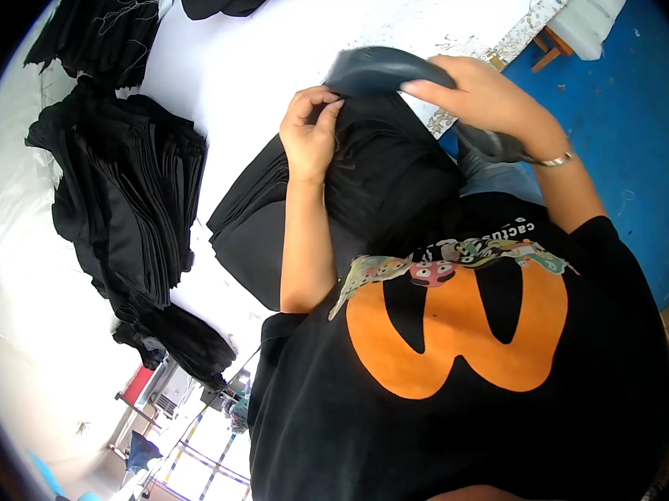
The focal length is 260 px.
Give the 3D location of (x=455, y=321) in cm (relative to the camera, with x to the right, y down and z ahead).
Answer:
(7.2, 4.3, 13.6)

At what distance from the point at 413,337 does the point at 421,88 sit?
21.9 centimetres

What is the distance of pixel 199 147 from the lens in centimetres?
44.3

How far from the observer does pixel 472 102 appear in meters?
0.18

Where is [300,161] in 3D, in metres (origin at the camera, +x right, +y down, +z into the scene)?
(-0.044, -0.111, 0.305)

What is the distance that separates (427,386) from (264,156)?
39.4 cm

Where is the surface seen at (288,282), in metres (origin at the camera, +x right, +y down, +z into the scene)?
(-0.063, 0.044, 0.347)

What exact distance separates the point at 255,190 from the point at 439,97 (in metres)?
0.33

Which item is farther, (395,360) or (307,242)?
(307,242)

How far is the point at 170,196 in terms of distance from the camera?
46.1cm

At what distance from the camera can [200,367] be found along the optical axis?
1.02 m

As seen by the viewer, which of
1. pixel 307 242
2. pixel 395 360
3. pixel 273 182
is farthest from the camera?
pixel 273 182

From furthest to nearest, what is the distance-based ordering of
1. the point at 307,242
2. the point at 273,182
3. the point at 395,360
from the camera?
the point at 273,182, the point at 307,242, the point at 395,360

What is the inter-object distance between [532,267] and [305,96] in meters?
0.29

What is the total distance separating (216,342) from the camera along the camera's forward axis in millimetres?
1104

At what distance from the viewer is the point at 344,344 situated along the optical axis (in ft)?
0.57

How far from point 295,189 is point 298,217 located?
0.04m

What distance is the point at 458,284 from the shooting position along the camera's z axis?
148mm

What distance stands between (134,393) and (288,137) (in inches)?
182.89

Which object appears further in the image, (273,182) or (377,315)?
(273,182)

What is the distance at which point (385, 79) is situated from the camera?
22.8cm

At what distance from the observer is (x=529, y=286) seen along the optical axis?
118 millimetres
